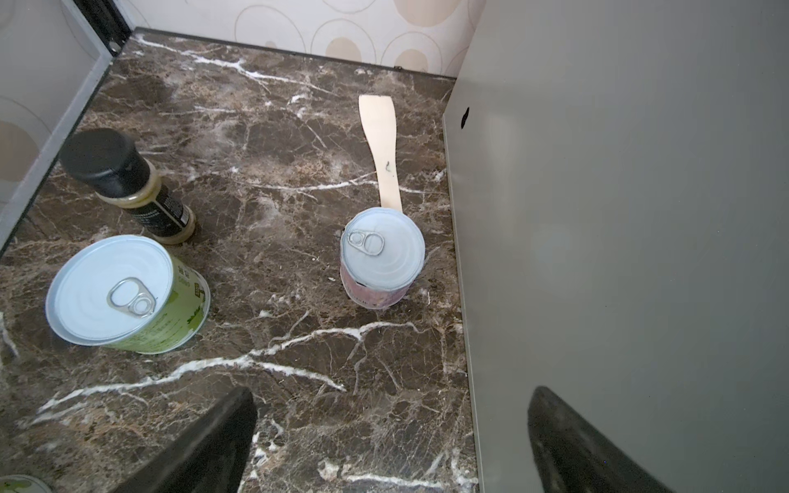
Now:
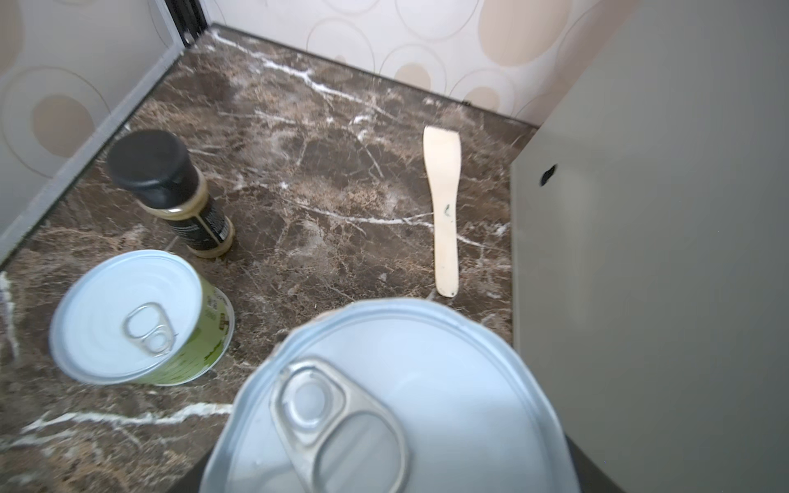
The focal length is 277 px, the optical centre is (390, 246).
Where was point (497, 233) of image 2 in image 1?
[435, 179]
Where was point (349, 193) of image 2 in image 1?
[296, 166]
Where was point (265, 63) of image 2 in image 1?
[196, 59]
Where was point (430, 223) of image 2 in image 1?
[375, 181]
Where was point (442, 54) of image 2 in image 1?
[365, 25]
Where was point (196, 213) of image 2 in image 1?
[153, 199]
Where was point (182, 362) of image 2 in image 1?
[167, 323]
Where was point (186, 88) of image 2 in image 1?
[122, 95]
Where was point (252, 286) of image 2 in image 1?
[220, 261]
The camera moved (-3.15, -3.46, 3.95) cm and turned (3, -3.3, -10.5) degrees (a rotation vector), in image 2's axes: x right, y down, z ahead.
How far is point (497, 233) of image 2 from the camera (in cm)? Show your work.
In image 1: (435, 179)
Lens distortion: small
Without the rotation = (435, 179) rotated by (-3, 3.3, 10.5) degrees = (461, 204)
Parallax in x = 461 - 497 = -36 px
Pixels from centre = 461 - 390 = 71 px
Depth = (focal length * move right - pixels from centre * move ahead) / parallax = (277 * (-3.15) - 71 * 3.95) / (-36) = (-872.55 - 280.45) / (-36) = -1153 / (-36) = 32.0 cm
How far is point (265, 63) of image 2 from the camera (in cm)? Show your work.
In image 1: (196, 59)
Lens distortion: small, but non-square pixels can throw off triangulation
Depth by eye ~ 36.1 cm
